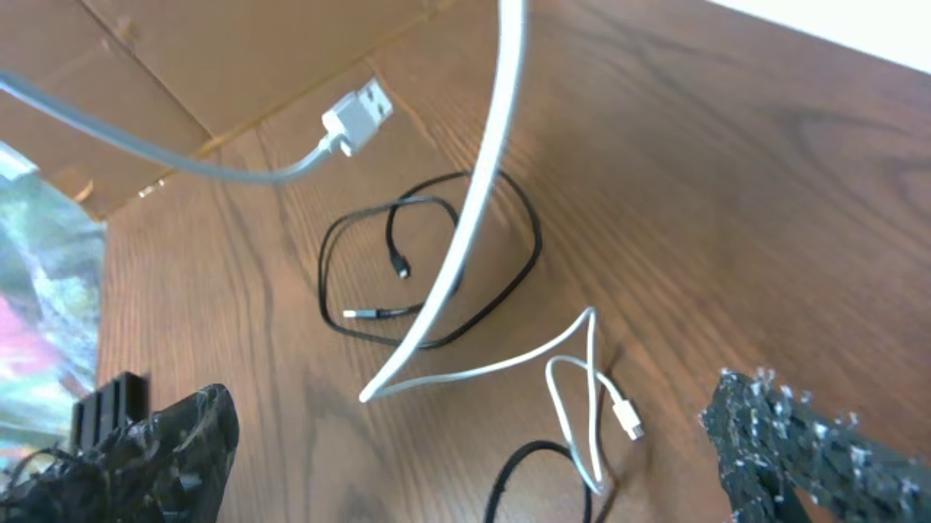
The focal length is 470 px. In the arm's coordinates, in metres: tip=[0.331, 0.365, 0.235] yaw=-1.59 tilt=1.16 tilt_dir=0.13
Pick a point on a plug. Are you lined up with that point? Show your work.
Plug: pixel (354, 121)
Where the gripper would land if lowered vertically: below the image
Error right in the image ≈ -0.030 m
Error up in the image ≈ 0.095 m
Image right, in the arm's axes = (cos(yaw), sin(yaw)) = (cos(-1.59), sin(-1.59)) = (-0.019, -1.000)
Image up, in the arm's axes = (-sin(yaw), cos(yaw)) = (1.000, -0.019)
Move = error right · image right + error up · image up = -0.030 · (-0.019, -1.000) + 0.095 · (1.000, -0.019) = (0.096, 0.028) m
Target = tip + move = (0.331, 0.365) + (0.096, 0.028) = (0.427, 0.393) m
Distance to move = √(0.096² + 0.028²) = 0.100 m
Lined up (within 0.02 m)? 0.100 ≥ 0.02, so no
